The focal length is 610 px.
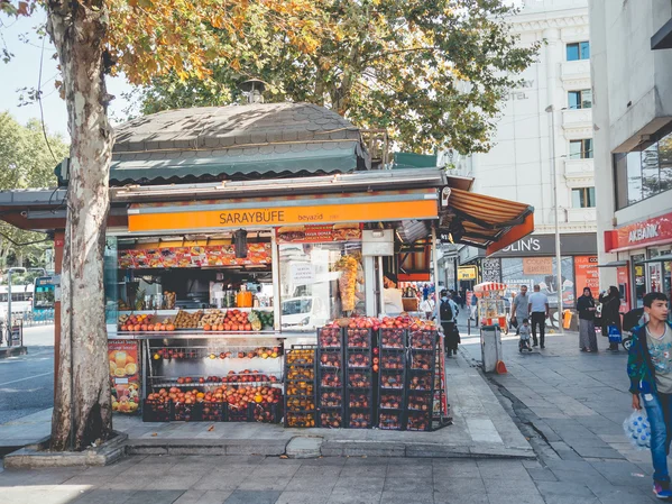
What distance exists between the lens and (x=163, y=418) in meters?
8.76

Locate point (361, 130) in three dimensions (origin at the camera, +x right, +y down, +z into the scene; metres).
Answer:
(0.45, -2.09, 10.51)

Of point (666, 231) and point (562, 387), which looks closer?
point (562, 387)

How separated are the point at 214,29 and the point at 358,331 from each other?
1040cm

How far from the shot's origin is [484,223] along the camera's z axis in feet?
36.9

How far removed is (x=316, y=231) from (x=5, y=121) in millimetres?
37768

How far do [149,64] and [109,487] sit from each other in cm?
576

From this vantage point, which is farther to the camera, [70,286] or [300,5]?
[300,5]

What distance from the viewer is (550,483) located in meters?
5.92

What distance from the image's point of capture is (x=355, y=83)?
18.8 meters

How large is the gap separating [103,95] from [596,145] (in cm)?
2130

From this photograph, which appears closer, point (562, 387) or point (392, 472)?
point (392, 472)

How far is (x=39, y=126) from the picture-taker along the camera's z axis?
150ft

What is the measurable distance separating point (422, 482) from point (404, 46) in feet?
50.3

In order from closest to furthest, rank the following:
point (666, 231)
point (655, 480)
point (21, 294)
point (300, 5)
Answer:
point (655, 480), point (300, 5), point (666, 231), point (21, 294)

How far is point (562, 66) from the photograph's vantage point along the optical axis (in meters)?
33.5

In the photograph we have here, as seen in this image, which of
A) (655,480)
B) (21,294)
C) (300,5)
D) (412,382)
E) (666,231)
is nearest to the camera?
(655,480)

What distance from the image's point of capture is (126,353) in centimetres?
925

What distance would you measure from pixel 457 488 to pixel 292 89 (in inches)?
570

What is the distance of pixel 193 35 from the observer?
10565mm

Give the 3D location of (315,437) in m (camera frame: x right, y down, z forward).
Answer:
(-0.25, 2.28, 7.52)

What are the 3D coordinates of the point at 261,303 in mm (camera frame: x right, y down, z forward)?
(-1142, 796, 9407)

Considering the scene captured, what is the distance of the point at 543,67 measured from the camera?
33739 mm
